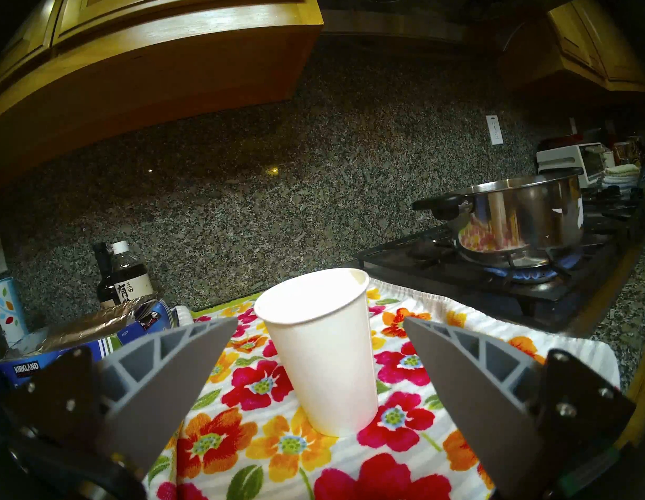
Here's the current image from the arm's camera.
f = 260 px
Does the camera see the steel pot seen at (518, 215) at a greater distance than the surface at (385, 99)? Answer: No
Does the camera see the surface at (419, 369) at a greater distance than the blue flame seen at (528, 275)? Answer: No
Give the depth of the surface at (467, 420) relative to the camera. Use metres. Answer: 0.068
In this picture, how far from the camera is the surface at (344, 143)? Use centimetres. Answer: 68.9
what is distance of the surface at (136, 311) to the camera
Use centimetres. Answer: 30.6
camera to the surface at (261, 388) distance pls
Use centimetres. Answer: 24.8
